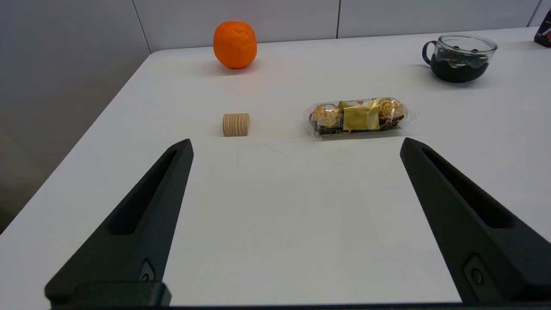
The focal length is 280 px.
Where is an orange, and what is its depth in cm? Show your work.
Pixel: (234, 41)
Edge pixels: (235, 21), (235, 68)
Apparent size = 68 - 21 = 47 px
True size ≈ 7.3 cm
Depth = focal length · true size / apparent size = 280 · 7.3 / 47 = 43.5 cm
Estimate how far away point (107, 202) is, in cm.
27.3
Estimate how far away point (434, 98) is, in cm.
38.6
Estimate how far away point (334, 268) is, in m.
0.210
